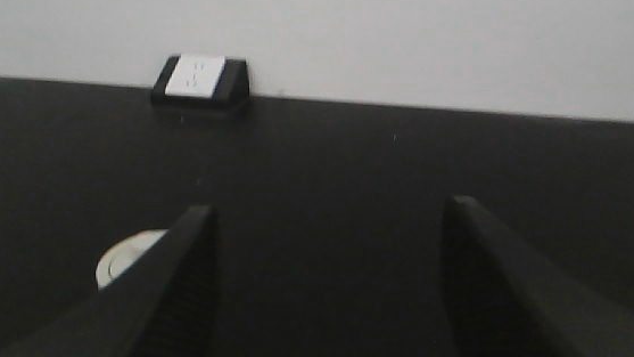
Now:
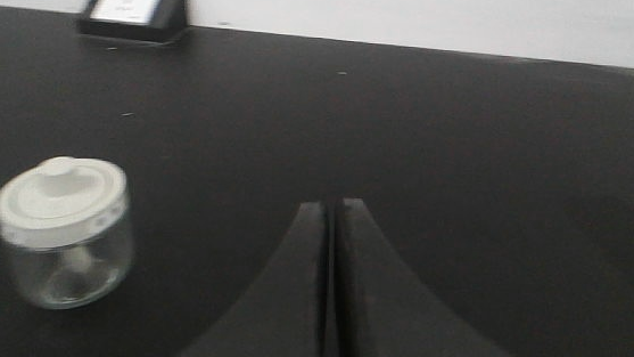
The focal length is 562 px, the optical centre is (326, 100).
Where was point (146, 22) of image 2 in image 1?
[212, 95]
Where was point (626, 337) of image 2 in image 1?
out of view
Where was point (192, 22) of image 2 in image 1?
[254, 93]
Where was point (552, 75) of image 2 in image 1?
[603, 134]
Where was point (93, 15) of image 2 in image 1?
[164, 90]
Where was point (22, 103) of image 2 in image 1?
[105, 174]
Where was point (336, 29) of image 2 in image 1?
[387, 93]
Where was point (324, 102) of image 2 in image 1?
[379, 166]
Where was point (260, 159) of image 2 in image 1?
[320, 224]
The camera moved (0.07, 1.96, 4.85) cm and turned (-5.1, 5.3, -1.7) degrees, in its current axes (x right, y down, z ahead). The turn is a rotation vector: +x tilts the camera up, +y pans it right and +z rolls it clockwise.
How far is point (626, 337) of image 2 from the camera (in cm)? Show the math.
Match in image 1: out of view, so can't triangulate
Depth: about 40.0 cm
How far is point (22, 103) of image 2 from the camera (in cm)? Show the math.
Match in image 1: (105, 174)
Lens distortion: small
With the camera's turn undone = (105, 174) rotated by (5.1, -5.3, 1.7) degrees = (43, 118)
Parallax in x = 43 - 22 = 21 px
Pixels from centre = 43 - 326 = -283 px
Depth = (focal length * move right - pixels from centre * move ahead) / parallax = (562 * 0.07 - (-283) * 4.85) / 21 = (39.34 - (-1372.55)) / 21 = 1411.89 / 21 = 67.2 cm
